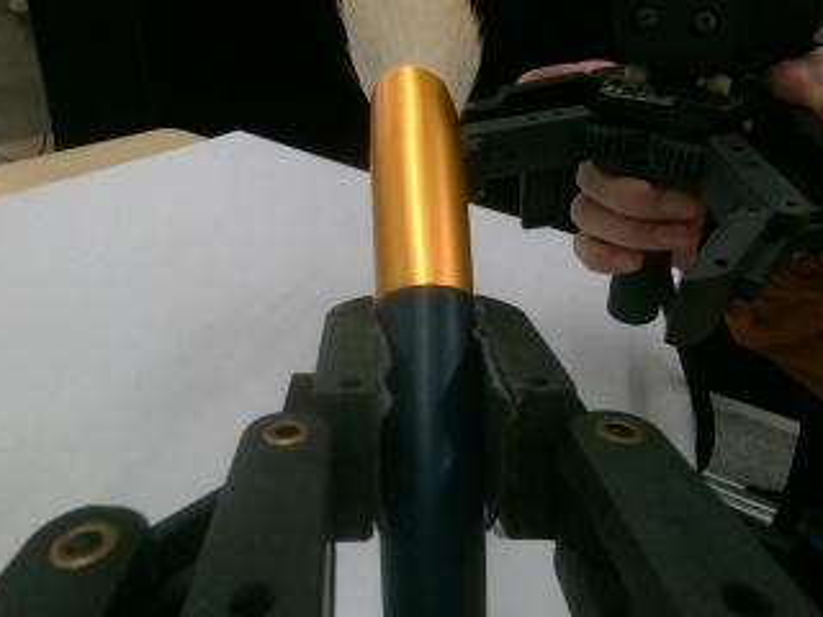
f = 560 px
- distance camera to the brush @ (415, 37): 10.2cm
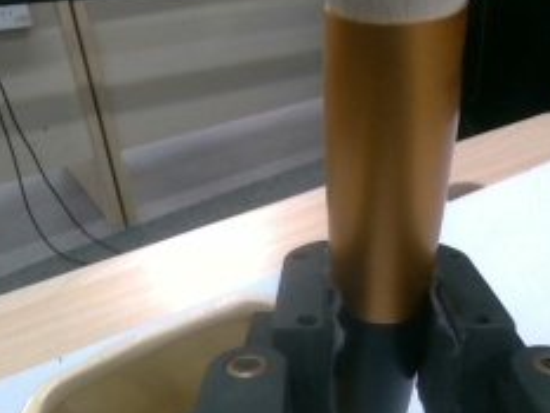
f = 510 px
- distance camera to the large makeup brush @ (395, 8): 6.3cm
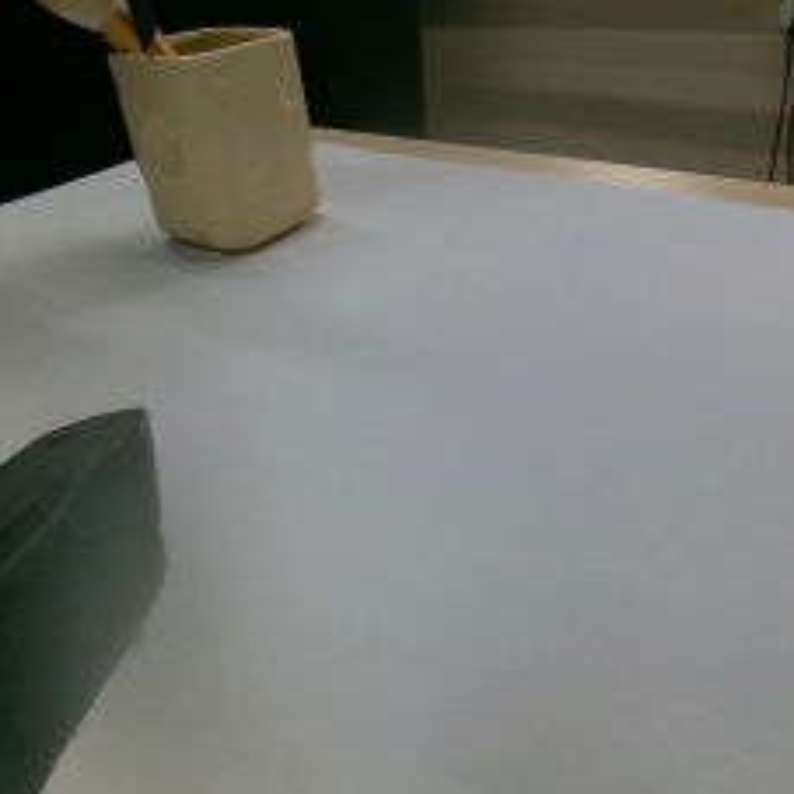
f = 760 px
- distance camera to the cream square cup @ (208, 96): 38.6cm
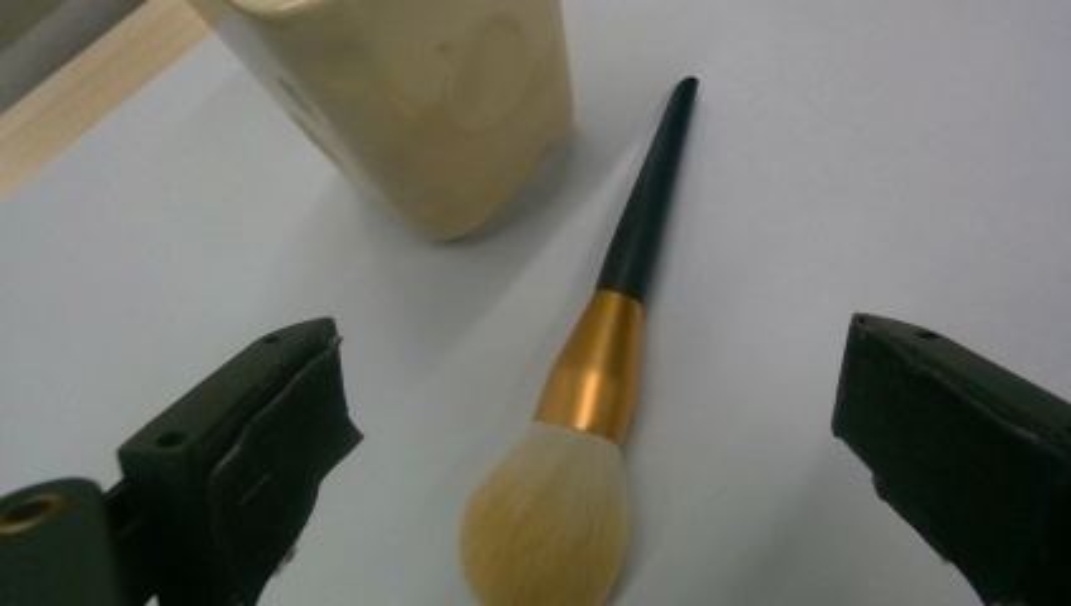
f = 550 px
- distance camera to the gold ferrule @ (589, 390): 15.7cm
